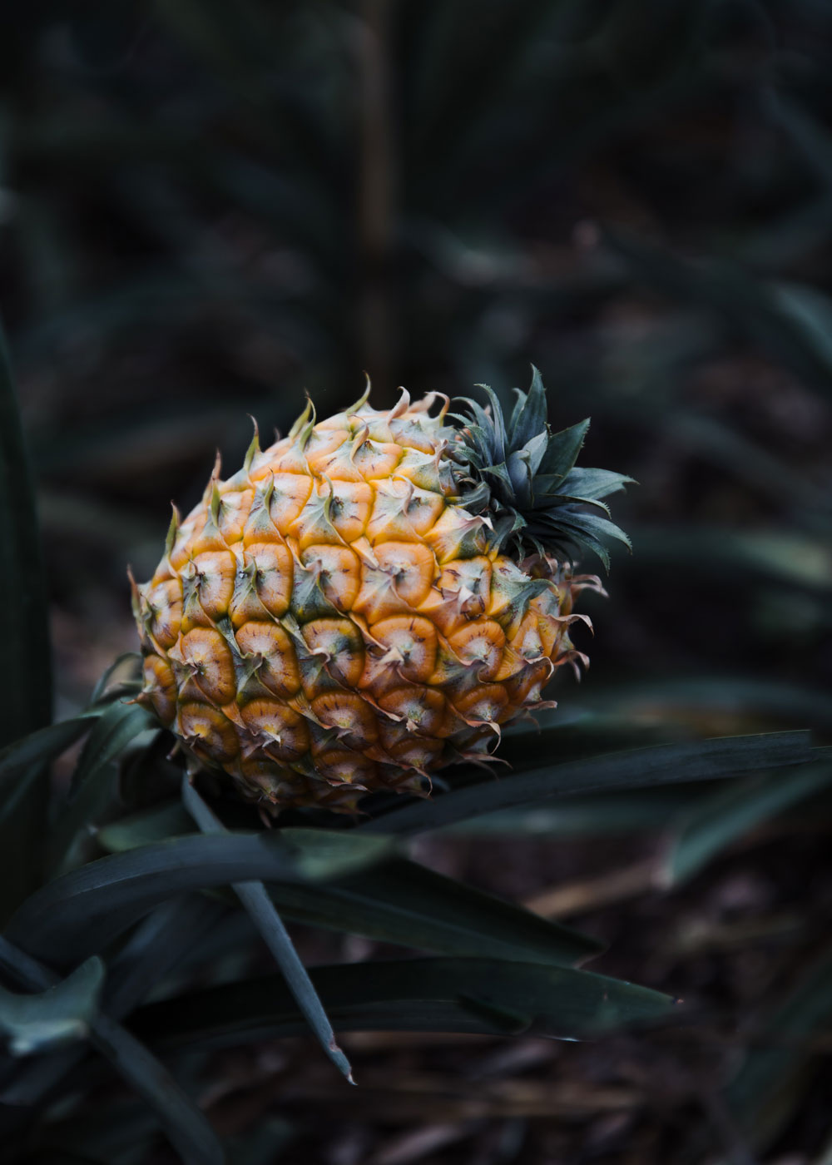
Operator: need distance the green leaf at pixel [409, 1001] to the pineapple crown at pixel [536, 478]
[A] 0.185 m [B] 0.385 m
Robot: A
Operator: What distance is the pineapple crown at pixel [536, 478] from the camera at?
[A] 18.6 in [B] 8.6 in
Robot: A
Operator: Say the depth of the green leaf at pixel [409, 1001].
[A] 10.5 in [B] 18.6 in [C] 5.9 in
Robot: B
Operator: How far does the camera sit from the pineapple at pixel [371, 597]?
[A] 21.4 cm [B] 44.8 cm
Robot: B
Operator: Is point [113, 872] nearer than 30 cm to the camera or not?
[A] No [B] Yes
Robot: A
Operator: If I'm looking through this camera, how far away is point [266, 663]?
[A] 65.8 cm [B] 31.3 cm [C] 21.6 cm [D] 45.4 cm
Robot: D
